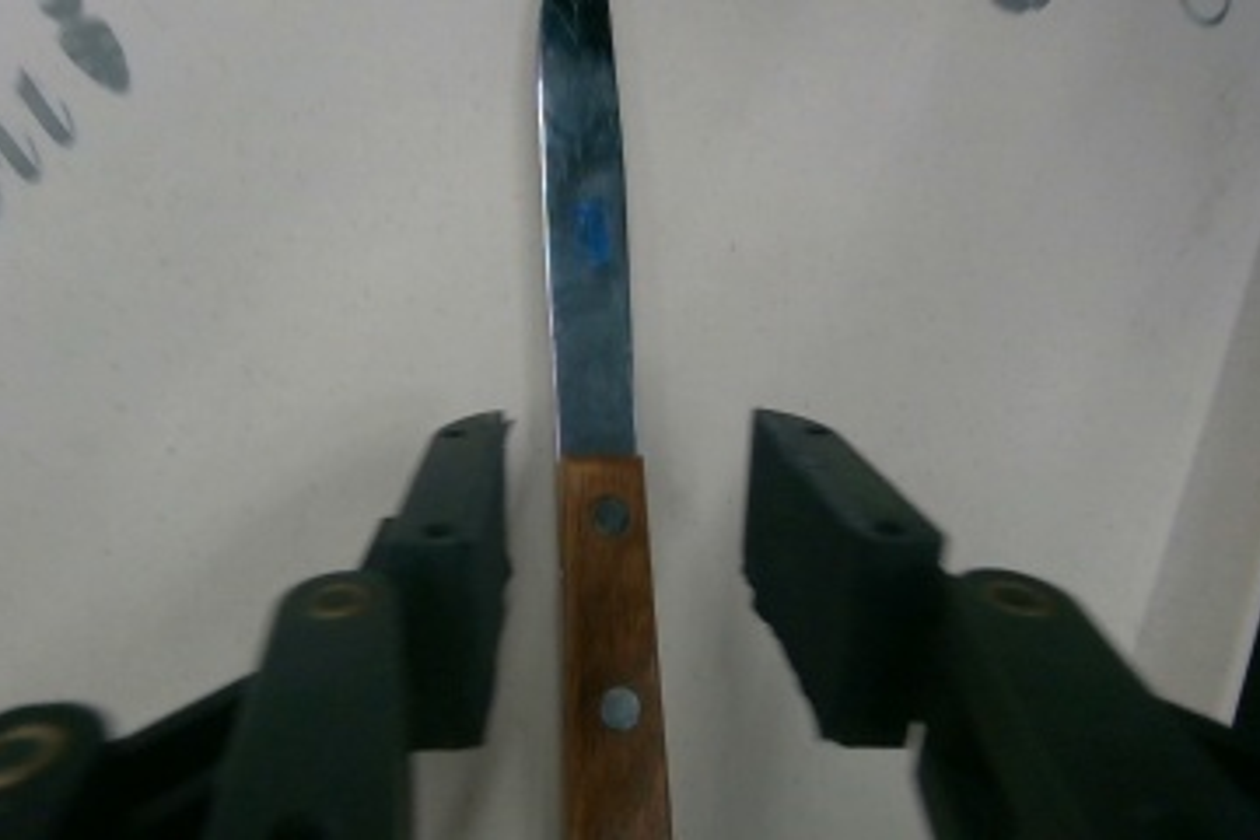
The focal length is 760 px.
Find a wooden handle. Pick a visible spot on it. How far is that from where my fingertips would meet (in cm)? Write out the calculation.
Where the fingertips would meet: pixel (632, 471), depth: about 11.4 cm
Wooden handle: pixel (614, 789), depth: about 9.0 cm
Forward = object depth - fingertip depth = 9.0 - 11.4 = -2.4 cm
Right of the fingertips: about -0.4 cm
Down from the fingertips: about 3.6 cm
Straight-line distance = sqrt(forward^2 + right^2 + down^2) = sqrt((-2.4)^2 + (-0.4)^2 + 3.6^2) = 4.3 cm
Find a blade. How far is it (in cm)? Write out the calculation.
Position in the image: (586, 211)
Opposite edges: (548, 229), (625, 225)
Span in pixels = sqrt((625 - 548)^2 + (229 - 225)^2) = 77 px
True span: about 1.3 cm
Depth = focal length * true span / span in pixels = 760 * 1.3 / 77 = 12.8 cm
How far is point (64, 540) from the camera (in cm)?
10.7
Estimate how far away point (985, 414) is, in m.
0.142
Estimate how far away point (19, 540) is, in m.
0.106
